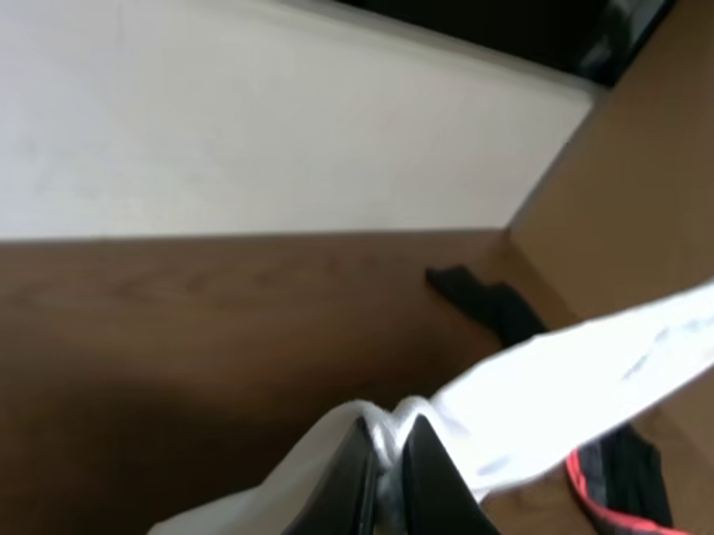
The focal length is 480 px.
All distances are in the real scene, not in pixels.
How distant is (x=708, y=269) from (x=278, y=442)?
2.627ft

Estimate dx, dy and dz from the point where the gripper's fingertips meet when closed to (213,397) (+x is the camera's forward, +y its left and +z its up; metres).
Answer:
(0.501, 0.178, -0.125)

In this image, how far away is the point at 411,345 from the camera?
2.599 ft

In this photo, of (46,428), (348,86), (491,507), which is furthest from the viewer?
(348,86)

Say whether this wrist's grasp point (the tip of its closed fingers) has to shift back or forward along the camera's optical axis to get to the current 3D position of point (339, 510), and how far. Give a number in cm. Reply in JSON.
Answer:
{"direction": "back", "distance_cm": 3.5}

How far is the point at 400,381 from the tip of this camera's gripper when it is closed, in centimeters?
65.0

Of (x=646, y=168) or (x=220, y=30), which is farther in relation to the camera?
(x=646, y=168)

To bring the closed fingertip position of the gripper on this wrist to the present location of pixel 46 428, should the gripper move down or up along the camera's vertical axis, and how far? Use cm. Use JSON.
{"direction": "down", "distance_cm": 13.1}

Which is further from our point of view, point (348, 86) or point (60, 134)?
point (348, 86)

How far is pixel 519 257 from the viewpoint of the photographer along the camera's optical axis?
1139 mm

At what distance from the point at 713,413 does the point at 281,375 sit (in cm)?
78.7

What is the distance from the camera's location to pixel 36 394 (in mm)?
524

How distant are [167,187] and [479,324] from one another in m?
0.58

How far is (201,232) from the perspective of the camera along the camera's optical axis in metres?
0.78

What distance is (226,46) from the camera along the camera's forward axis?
1.932ft

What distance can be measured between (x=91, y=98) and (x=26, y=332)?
0.28m

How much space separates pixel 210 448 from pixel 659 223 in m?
0.88

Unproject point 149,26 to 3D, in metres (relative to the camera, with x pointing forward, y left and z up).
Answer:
(0.537, 0.227, 0.265)

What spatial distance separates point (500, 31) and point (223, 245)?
0.57 m

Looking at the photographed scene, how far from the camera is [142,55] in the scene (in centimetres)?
55.6

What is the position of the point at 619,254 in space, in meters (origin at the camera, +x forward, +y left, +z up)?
(0.967, -0.541, 0.026)

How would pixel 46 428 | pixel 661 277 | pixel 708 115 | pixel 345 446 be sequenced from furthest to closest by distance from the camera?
pixel 661 277
pixel 708 115
pixel 46 428
pixel 345 446

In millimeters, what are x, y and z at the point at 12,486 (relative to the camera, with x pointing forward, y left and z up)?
(459, 319, -203)

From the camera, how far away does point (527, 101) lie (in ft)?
2.96

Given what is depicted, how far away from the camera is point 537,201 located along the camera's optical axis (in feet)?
3.65

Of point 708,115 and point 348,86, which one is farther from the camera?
point 708,115

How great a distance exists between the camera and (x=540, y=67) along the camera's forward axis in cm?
85.7
